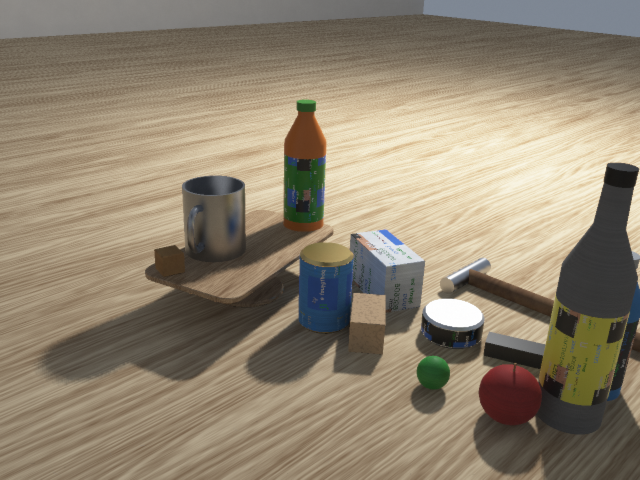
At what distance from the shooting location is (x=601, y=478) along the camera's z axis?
2.219 ft

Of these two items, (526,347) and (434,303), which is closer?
(526,347)

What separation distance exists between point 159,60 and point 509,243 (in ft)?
7.544

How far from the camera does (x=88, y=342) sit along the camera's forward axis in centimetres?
87.5

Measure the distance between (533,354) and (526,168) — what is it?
0.923 m

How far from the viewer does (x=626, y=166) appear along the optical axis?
0.654 m

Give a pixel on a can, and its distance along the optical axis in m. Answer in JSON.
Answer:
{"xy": [452, 323], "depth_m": 0.884}

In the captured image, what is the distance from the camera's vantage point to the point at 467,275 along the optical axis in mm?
1050

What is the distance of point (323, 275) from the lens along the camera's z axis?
2.869 feet

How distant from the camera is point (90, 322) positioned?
3.023 ft

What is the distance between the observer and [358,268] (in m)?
1.034

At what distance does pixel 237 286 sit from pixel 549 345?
0.398 m

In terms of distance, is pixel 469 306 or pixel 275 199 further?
pixel 275 199

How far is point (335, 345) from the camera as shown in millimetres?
889

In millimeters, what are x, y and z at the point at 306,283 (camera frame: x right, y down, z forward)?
(-18, 59, 891)

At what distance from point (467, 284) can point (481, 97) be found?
5.291 ft

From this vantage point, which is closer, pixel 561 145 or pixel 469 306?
pixel 469 306

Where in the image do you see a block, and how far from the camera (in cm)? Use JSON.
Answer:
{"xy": [169, 260], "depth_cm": 89.0}

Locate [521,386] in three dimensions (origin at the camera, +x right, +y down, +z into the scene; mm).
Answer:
(220, 160, 720)
